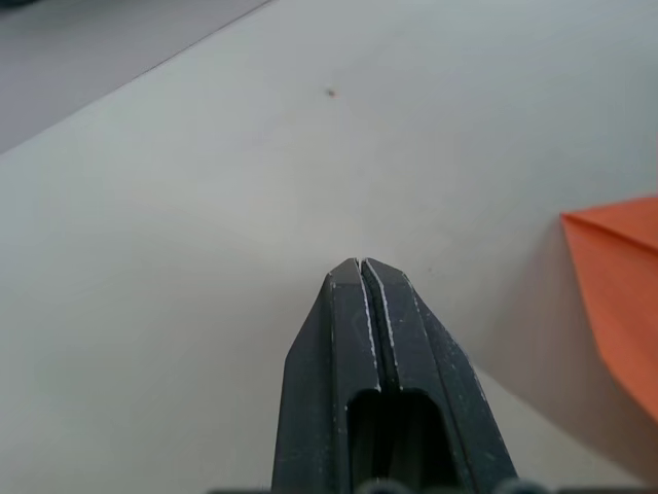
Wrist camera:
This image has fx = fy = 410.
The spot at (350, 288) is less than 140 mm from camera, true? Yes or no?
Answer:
yes
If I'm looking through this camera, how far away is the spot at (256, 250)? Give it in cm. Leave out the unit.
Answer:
11.0
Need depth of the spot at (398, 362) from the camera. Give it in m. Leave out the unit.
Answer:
0.061
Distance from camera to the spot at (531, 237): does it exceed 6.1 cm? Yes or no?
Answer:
yes
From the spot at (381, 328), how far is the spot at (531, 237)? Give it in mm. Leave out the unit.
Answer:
77
